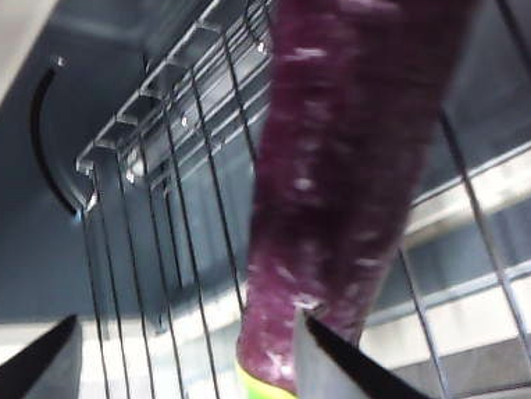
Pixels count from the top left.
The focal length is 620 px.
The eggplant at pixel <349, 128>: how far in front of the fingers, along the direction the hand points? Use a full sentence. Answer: The remaining forward travel before the fingers are even with the eggplant at pixel <349, 128> is 1.9 centimeters.
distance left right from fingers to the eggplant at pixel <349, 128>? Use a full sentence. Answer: Measured sideways from the fingers, the position of the eggplant at pixel <349, 128> is 3.4 centimeters to the right.
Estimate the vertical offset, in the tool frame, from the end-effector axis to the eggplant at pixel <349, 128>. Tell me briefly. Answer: It's 3.9 centimeters up in the gripper's frame.
